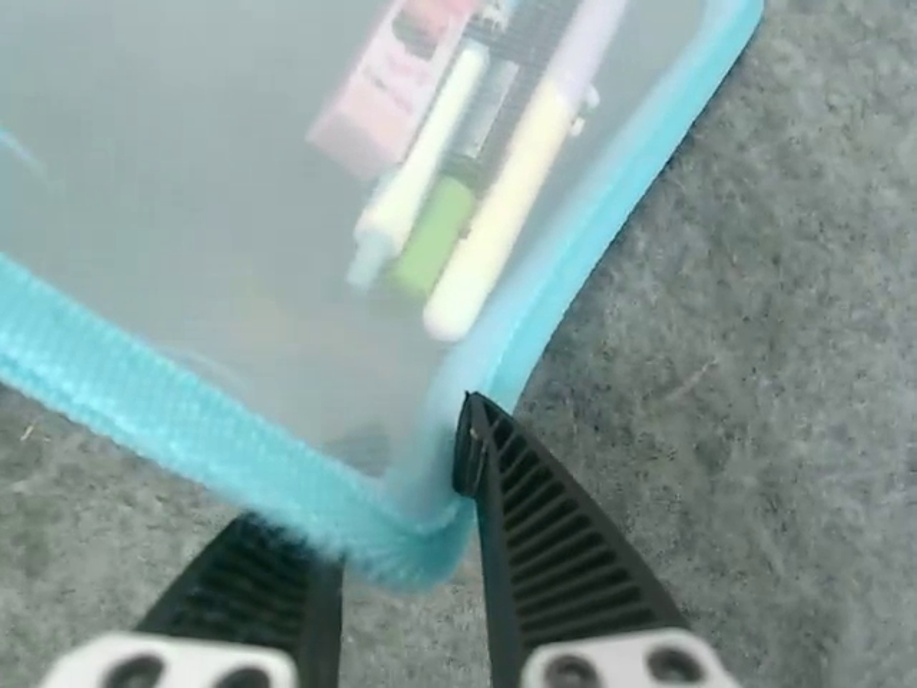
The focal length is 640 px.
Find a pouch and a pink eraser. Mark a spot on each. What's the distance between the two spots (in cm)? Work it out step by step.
Pouch: pixel (211, 300), depth ≈ 14.9 cm
Pink eraser: pixel (364, 129), depth ≈ 15.8 cm
Offset in the image plane ≈ 5.4 cm
Depth offset = 15.8 - 14.9 = 0.9 cm
Total distance = sqrt(offset in the image plane^2 + depth offset^2) = sqrt(5.4^2 + 0.9^2) = 5.5 cm
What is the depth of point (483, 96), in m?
0.166
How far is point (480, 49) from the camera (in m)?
0.167
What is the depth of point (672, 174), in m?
0.186
